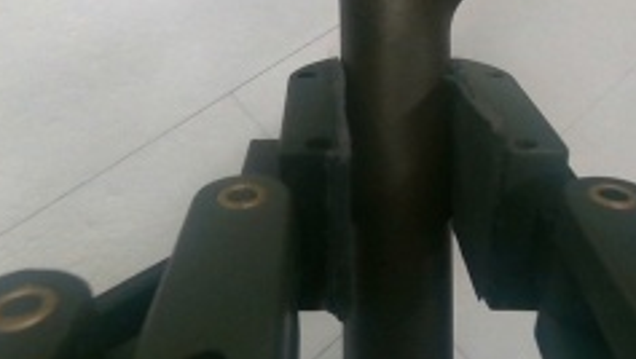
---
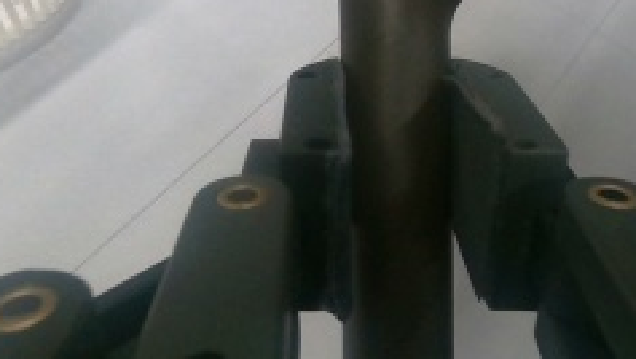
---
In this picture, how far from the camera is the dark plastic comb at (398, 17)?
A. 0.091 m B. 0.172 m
A.

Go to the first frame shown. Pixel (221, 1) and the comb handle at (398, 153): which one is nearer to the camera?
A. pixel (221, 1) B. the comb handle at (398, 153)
B.

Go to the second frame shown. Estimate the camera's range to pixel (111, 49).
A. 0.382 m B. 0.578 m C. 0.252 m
C.

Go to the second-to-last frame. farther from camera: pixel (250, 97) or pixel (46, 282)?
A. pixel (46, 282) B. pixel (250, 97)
B.

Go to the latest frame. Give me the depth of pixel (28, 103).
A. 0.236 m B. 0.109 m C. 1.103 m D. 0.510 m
A.

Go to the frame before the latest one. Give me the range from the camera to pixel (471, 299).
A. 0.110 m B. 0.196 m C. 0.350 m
B.

